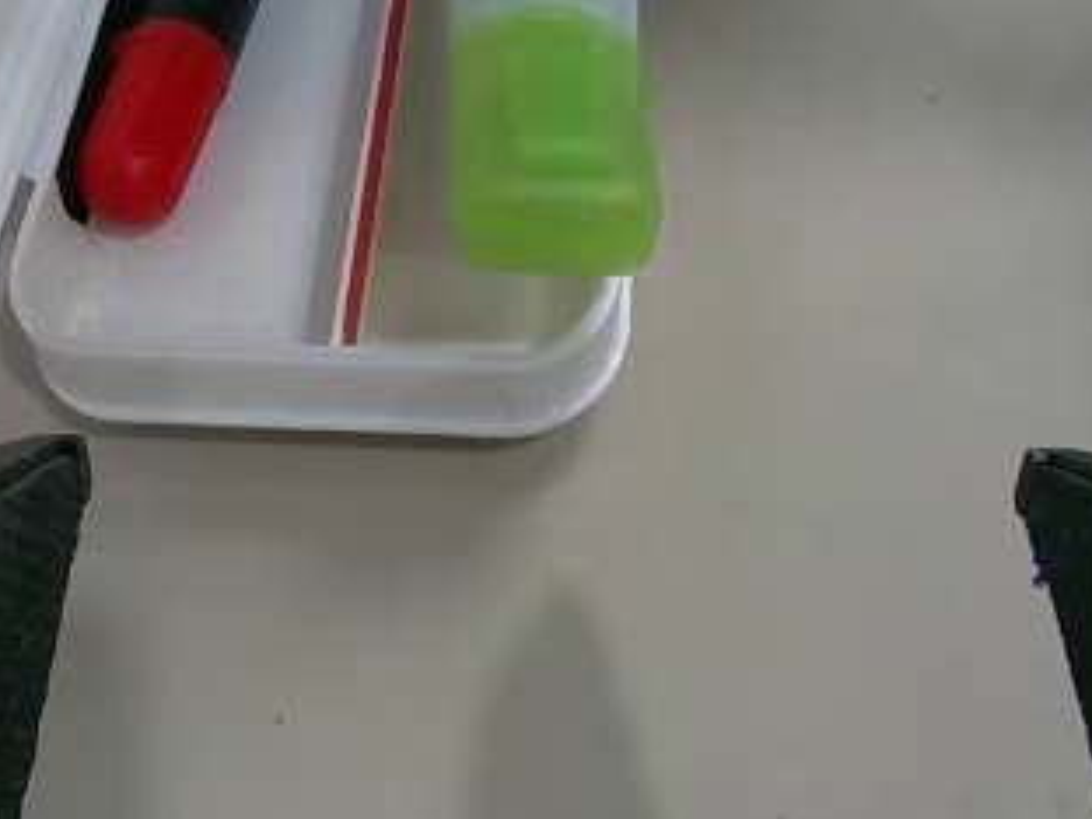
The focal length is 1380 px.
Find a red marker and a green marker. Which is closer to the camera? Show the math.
Red marker: at (176, 54), depth ~ 18.9 cm
Green marker: at (558, 194), depth ~ 14.4 cm
Comparison: 14.4 < 18.9
Closer: green marker
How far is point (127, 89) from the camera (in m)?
0.185
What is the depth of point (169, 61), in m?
0.188
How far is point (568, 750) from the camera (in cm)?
15.0
